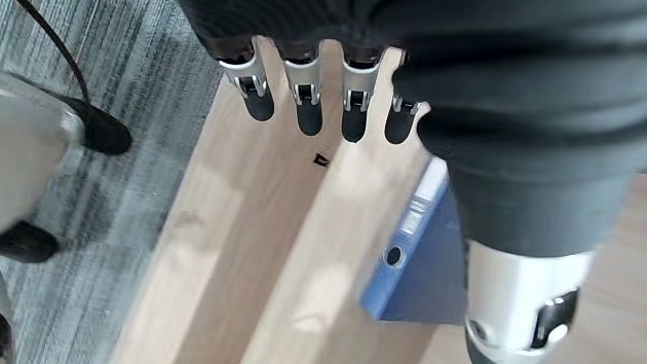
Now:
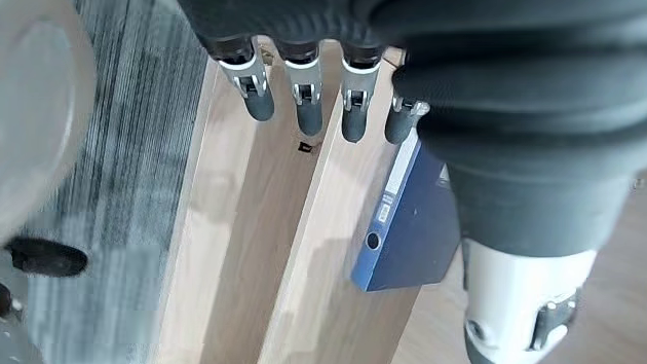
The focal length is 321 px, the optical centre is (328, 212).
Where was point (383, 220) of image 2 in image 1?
[411, 231]
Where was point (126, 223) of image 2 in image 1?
[112, 213]
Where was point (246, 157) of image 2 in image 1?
[256, 161]
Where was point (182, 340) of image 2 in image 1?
[148, 359]
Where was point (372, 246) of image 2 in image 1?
[392, 263]
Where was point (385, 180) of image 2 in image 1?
[415, 185]
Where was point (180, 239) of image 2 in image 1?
[167, 238]
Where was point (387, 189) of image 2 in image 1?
[418, 195]
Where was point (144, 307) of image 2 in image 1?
[112, 314]
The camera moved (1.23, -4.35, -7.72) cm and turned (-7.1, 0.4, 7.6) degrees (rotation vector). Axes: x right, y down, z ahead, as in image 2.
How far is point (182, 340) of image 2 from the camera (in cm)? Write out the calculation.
Same point in image 1: (148, 359)
Lens distortion: small
With the camera's turn undone = (148, 359) rotated by (7.1, -0.4, -7.6) degrees = (172, 335)
Parallax in x = 172 − 182 = -10 px
Pixels from centre = 172 − 328 = -156 px
Depth = (focal length × move right − pixels from centre × move ahead) ÷ parallax = (321 × 1.23 − (-156) × (-7.72)) ÷ (-10) = (394.83 − 1204.32) ÷ (-10) = -809.49 ÷ (-10) = 80.9 cm
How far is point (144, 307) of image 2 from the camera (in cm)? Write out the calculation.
Same point in image 1: (112, 314)
Lens distortion: small
With the camera's turn undone = (112, 314) rotated by (7.1, -0.4, -7.6) degrees = (129, 299)
Parallax in x = 129 − 144 = -15 px
Pixels from centre = 129 − 328 = -199 px
Depth = (focal length × move right − pixels from centre × move ahead) ÷ parallax = (321 × 1.23 − (-199) × (-7.72)) ÷ (-15) = (394.83 − 1536.28) ÷ (-15) = -1141.45 ÷ (-15) = 76.1 cm
